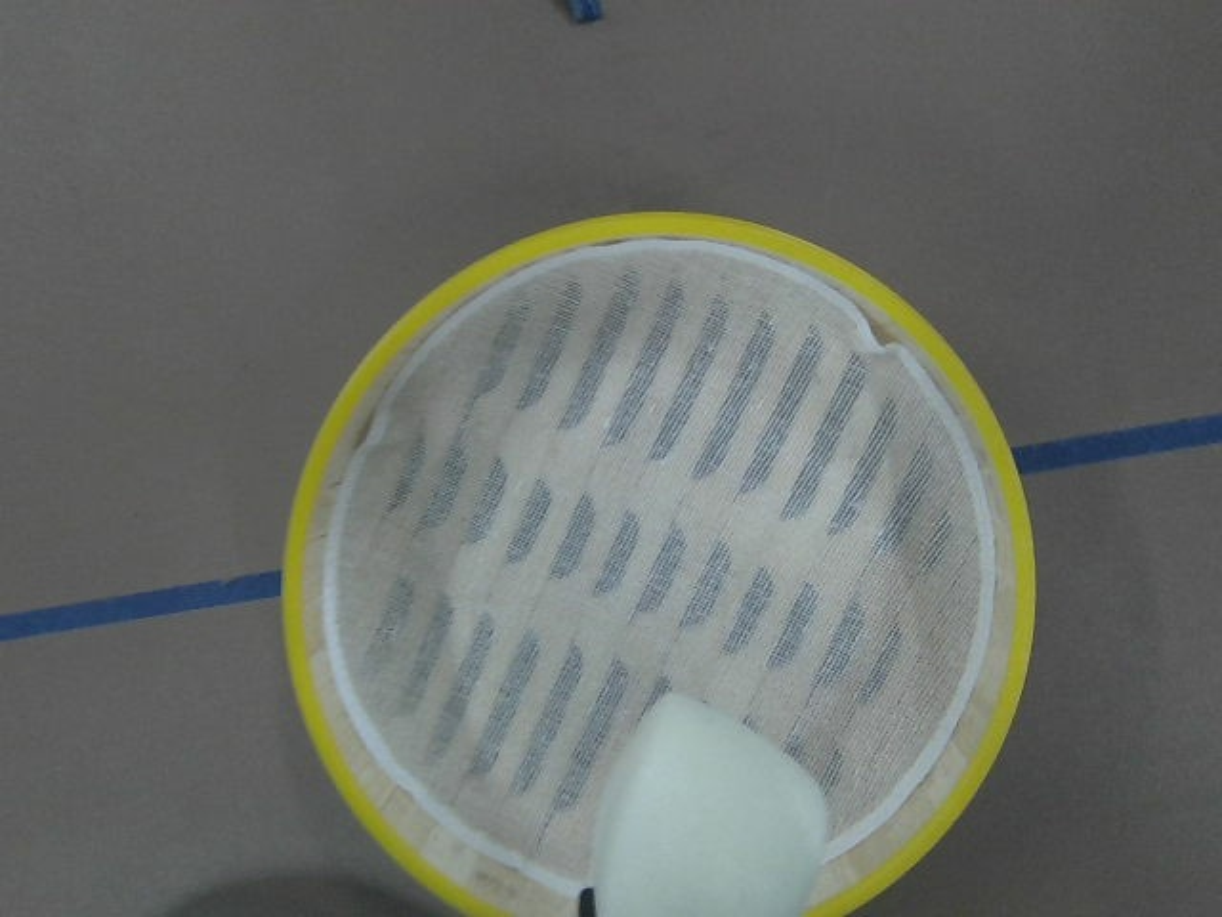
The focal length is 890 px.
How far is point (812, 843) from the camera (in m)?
0.163
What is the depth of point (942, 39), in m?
0.298
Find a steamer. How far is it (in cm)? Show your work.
Location: (306, 554)
Opposite edges: (283, 564), (1033, 564)
Apparent size = 1033 - 283 = 750 px
Real size ≈ 22.8 cm
Depth = focal length * real size / apparent size = 890 * 22.8 / 750 = 27.1 cm
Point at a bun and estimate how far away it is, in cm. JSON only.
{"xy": [715, 810], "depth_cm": 16.0}
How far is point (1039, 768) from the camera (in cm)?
31.6
